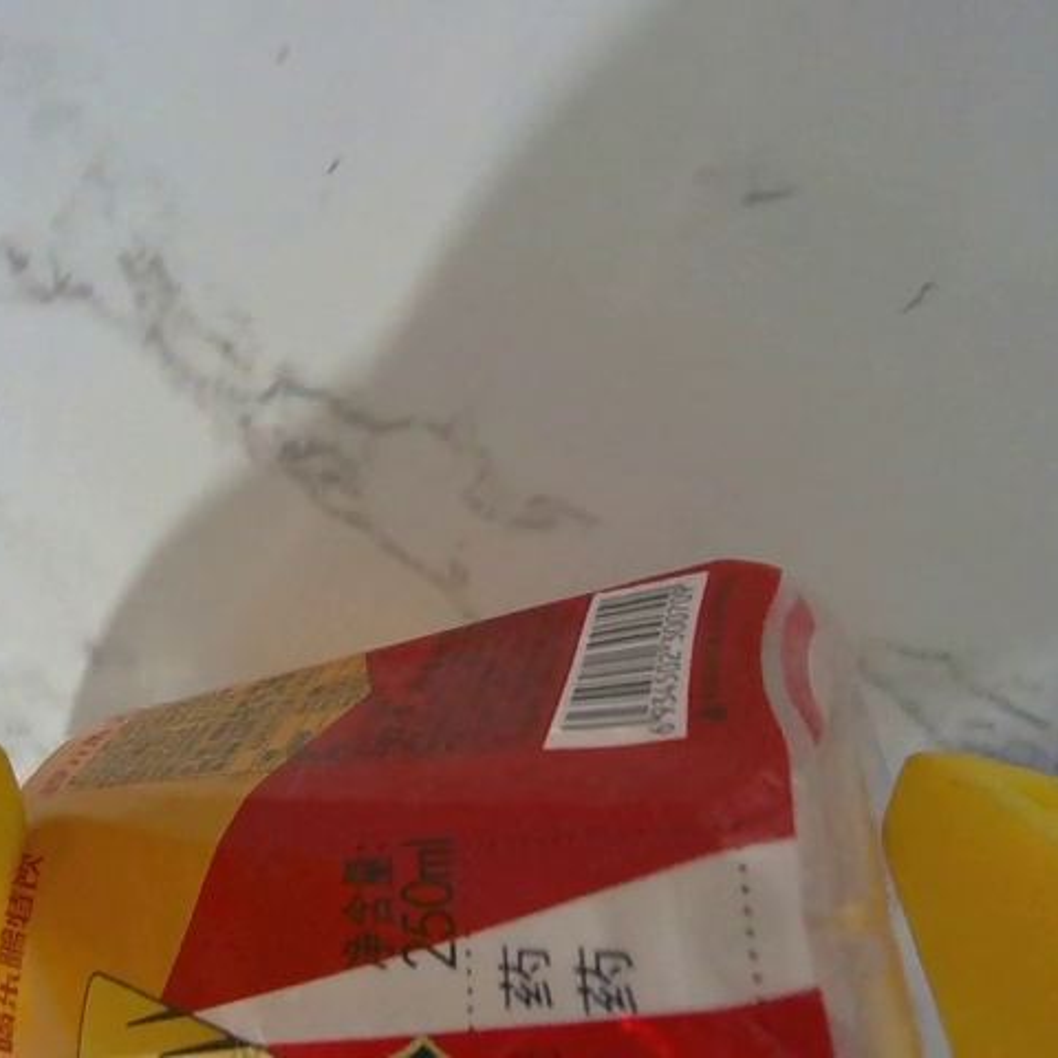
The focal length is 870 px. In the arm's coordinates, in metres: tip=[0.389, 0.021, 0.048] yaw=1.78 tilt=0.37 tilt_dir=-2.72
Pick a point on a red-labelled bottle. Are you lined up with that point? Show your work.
Red-labelled bottle: at (490, 838)
Going straight down, the gripper lands at: (451, 794)
Gap right in the picture ≈ 0.005 m
Gap up in the picture ≈ 0.010 m, after correcting for the viewing angle (in raw pixels, the point is below the landing spot)
Picture right, in the arm's axes = (cos(yaw), sin(yaw)) = (cos(1.78), sin(1.78)) = (-0.208, 0.978)
Picture up, in the arm's axes = (-sin(yaw), cos(yaw)) = (-0.978, -0.208)
Move = gap right × picture right + gap up × picture up = 0.005 × (-0.208, 0.978) + 0.010 × (-0.978, -0.208) = (-0.011, 0.003) m
Target = tip + move = (0.389, 0.021) + (-0.011, 0.003) = (0.378, 0.024) m
Distance to move = √((-0.011)² + 0.003²) = 0.011 m
Lined up (within 0.02 m)? 0.011 < 0.02, so yes
